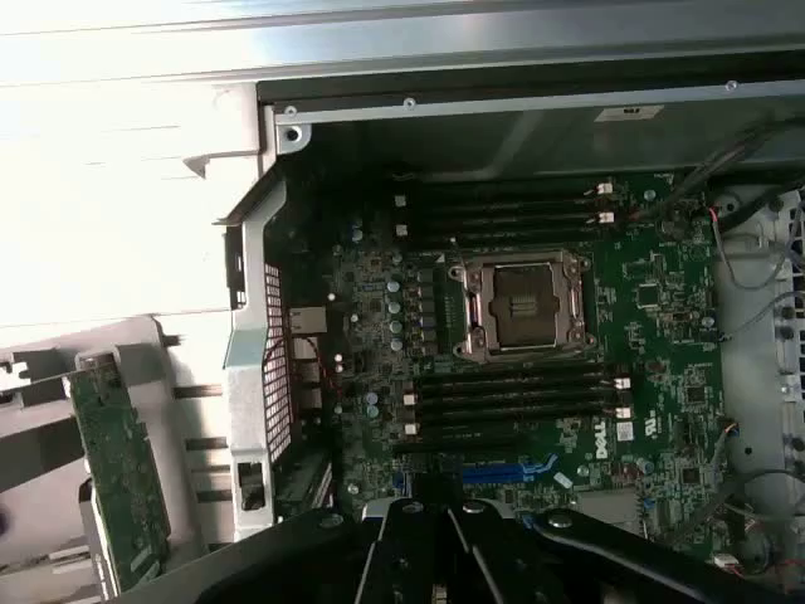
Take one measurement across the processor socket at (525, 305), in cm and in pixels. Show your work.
Physical size ≈ 8.2 cm
Edge pixels: (465, 310), (581, 302)
Size in pixels = √((581 − 465)² + (310 − 302)²) = 116 px
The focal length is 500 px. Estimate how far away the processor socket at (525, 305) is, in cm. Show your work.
Depth = focal length × physical size / size in pixels = 500 × 8.2 / 116 = 35.3 cm
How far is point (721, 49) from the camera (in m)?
0.204
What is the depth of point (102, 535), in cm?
28.7
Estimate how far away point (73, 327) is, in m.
0.369
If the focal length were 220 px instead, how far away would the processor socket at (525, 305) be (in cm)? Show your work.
Depth = focal length × physical size / size in pixels = 220 × 8.2 / 116 = 15.6 cm
